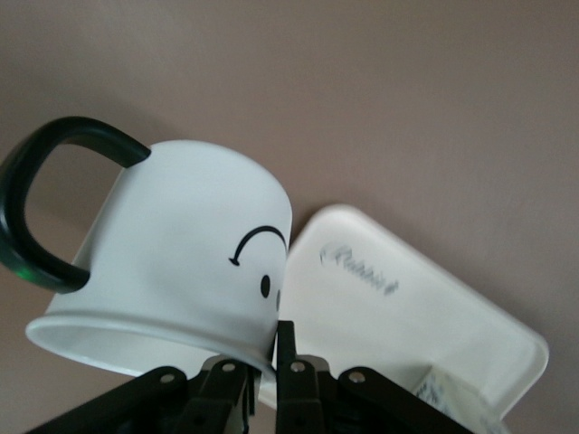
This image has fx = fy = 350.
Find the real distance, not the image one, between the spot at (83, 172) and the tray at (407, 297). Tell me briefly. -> About 13.3 inches apart.
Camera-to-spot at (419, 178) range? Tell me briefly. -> Somewhere near 13.3 inches.
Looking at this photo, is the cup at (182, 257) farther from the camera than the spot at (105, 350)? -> No
